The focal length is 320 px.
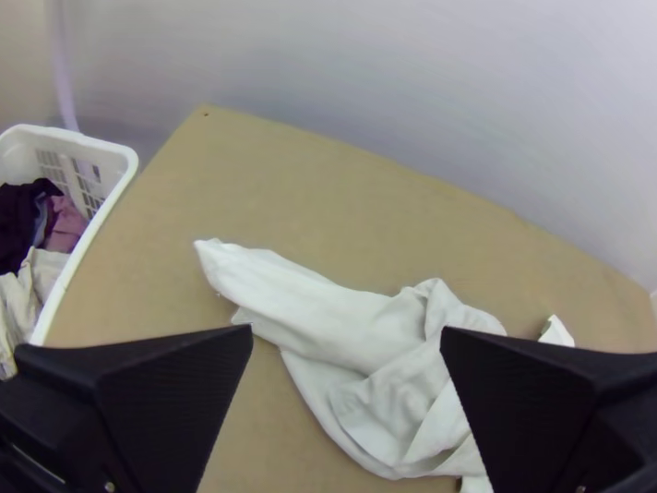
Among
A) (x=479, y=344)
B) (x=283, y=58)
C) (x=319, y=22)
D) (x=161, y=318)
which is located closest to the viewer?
(x=479, y=344)

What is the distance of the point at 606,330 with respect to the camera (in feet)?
1.400

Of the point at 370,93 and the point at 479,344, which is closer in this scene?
the point at 479,344

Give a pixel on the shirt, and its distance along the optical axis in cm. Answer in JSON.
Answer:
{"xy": [340, 320], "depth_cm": 27.2}

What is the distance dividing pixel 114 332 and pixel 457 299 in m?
0.376

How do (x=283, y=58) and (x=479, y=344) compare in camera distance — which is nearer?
(x=479, y=344)

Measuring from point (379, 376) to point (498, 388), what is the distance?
0.599ft

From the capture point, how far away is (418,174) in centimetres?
49.8

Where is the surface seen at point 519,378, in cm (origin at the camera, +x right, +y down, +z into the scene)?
(4.4, 3.1, 6.0)

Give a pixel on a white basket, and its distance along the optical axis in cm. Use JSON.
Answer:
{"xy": [91, 146], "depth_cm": 37.8}

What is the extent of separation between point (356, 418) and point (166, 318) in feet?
0.660

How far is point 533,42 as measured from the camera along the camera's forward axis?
1.088 ft

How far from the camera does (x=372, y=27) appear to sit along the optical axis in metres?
0.382

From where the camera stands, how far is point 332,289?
28.7cm

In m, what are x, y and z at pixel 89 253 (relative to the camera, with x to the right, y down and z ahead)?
(-0.271, 0.006, 0.287)

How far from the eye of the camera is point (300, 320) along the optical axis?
0.862 ft

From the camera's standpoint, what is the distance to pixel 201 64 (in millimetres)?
457

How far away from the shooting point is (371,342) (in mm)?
272

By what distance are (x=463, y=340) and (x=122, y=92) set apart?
71.9 centimetres
